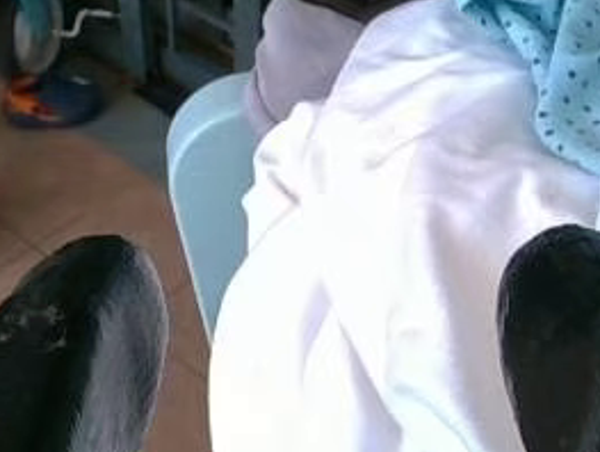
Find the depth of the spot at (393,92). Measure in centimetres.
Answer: 24.8 cm.
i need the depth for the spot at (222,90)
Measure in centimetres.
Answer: 36.0 cm.
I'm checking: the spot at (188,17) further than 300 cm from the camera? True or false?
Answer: False.
